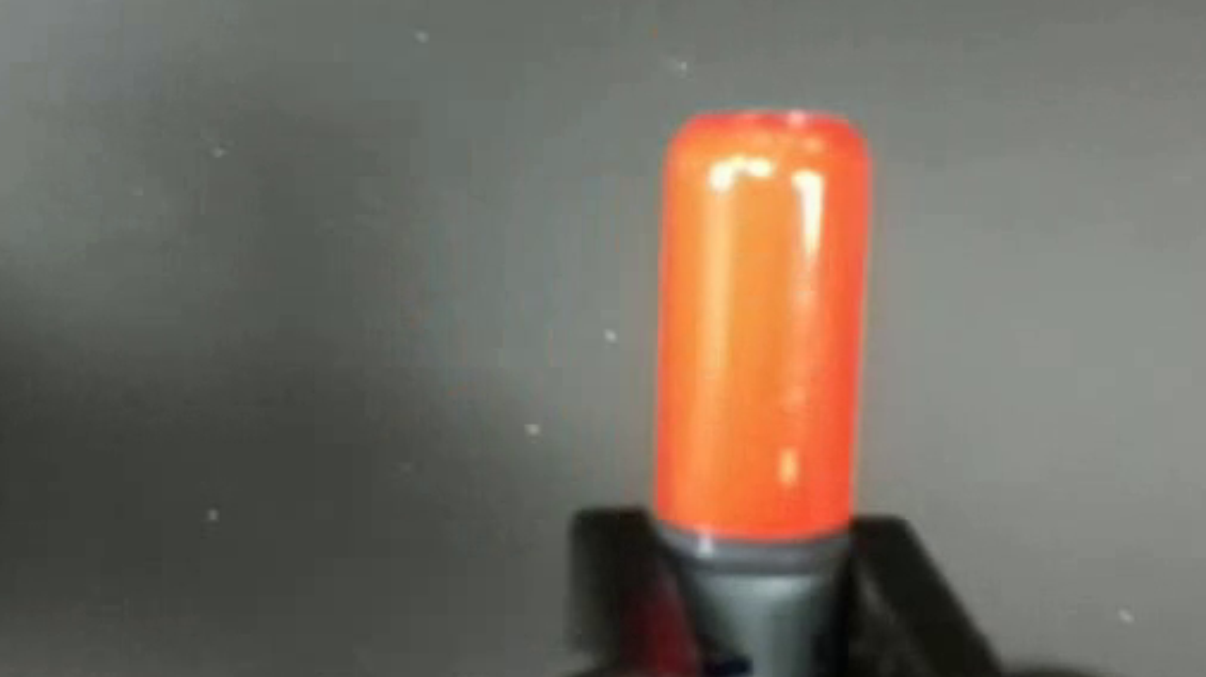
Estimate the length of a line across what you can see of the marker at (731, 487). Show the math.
Physical size ≈ 1.8 cm
Endpoints: (653, 485), (851, 492)
Apparent size = √((851 − 653)² + (492 − 485)²) = 198 px
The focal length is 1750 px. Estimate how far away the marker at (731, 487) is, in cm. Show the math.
Distance from the camera = focal length × physical size ÷ apparent size = 1750 × 1.8 ÷ 198 = 15.9 cm
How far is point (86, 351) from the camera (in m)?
0.253
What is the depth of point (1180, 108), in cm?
26.5
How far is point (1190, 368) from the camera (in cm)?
27.1
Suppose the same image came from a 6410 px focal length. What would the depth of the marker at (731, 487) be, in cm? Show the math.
Distance from the camera = focal length × physical size ÷ apparent size = 6410 × 1.8 ÷ 198 = 58.3 cm
